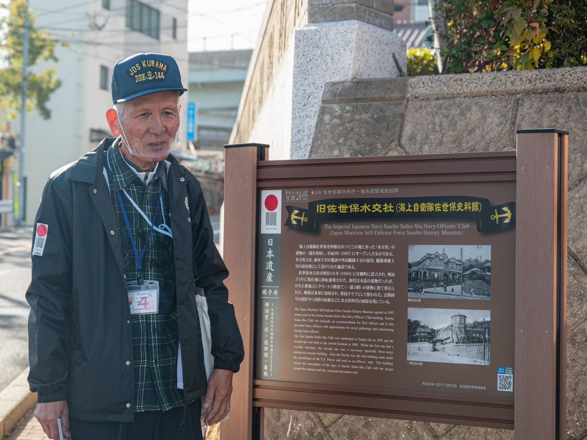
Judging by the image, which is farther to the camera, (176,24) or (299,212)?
(176,24)

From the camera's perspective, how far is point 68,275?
97.2 inches

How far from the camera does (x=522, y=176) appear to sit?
259 cm

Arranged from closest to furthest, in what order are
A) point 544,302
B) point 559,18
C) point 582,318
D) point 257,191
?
point 544,302 → point 257,191 → point 582,318 → point 559,18

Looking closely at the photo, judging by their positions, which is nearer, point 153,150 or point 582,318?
point 153,150

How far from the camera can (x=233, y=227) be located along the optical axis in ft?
10.1

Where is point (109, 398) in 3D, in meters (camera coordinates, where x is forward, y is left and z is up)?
(2.40, 0.68, -0.65)

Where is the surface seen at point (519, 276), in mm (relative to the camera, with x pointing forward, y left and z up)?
(2572, -877, -219)

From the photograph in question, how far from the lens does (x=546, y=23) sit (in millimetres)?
4471

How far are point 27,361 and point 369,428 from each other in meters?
4.80

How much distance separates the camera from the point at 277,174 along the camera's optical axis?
3.02 metres

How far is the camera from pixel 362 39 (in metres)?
4.23

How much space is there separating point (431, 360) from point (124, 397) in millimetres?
1217

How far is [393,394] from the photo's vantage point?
2.72 meters

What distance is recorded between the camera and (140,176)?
2.68 meters

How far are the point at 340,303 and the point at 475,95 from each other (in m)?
1.78

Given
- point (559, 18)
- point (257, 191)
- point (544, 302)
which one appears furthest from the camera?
point (559, 18)

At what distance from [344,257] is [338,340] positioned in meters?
0.36

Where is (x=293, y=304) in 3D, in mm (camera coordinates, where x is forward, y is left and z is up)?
(2932, -2, -377)

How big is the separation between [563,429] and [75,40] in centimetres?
3457

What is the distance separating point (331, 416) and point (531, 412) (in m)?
1.58

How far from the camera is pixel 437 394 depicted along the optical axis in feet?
8.70

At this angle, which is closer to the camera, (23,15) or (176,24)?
(23,15)
